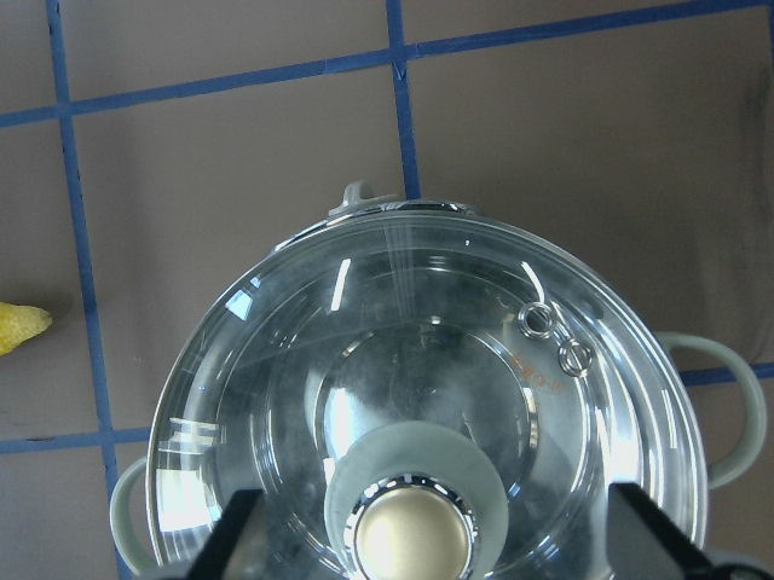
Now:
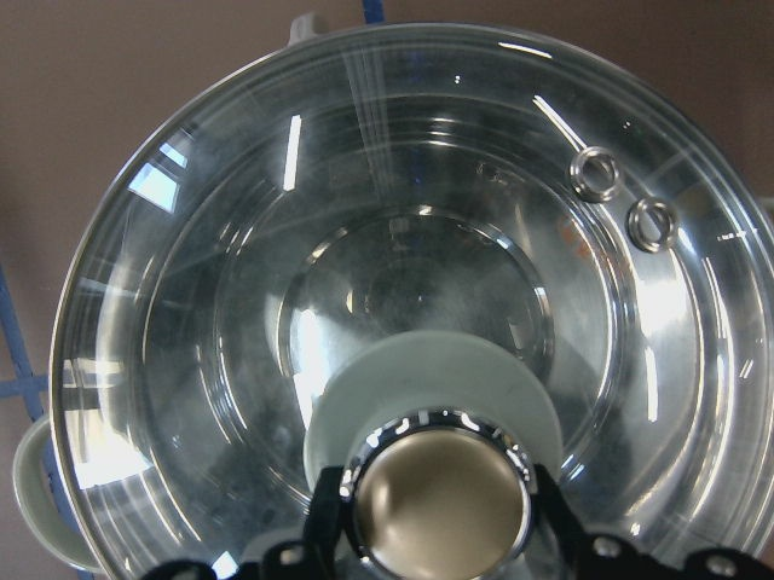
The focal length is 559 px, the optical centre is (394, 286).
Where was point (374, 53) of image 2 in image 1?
[399, 219]
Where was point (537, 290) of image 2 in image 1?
[525, 390]
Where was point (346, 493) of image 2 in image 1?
[353, 522]
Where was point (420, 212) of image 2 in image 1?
[432, 321]
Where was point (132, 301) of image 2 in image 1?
[213, 377]
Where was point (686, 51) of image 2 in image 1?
[653, 207]
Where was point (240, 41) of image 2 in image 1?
[305, 181]
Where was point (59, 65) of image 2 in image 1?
[169, 190]
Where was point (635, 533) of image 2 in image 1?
out of view
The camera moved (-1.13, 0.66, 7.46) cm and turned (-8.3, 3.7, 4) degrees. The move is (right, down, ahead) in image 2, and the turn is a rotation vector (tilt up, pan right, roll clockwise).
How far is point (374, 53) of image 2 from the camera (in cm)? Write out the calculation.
In image 1: (399, 219)
Lens distortion: small
Corrected for the turn = (399, 219) rotated by (8.3, -3.7, -4) degrees = (355, 136)
Parallax in y = 136 − 53 = 83 px
Pixels from centre = 136 − 286 = -150 px
Depth = (focal length × move down − pixels from centre × move ahead) / parallax = (559 × 0.66 − (-150) × 7.46) / 83 = (368.94 − (-1119)) / 83 = 1487.94 / 83 = 17.9 cm
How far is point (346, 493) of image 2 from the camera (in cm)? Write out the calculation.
In image 1: (353, 522)
Lens distortion: small
Corrected for the turn = (353, 522) rotated by (8.3, -3.7, -4) degrees = (333, 436)
Parallax in y = 436 − 493 = -57 px
Pixels from centre = 436 − 286 = 150 px
Depth = (focal length × move down − pixels from centre × move ahead) / parallax = (559 × 0.66 − 150 × 7.46) / (-57) = (368.94 − 1119) / (-57) = -750.06 / (-57) = 13.2 cm
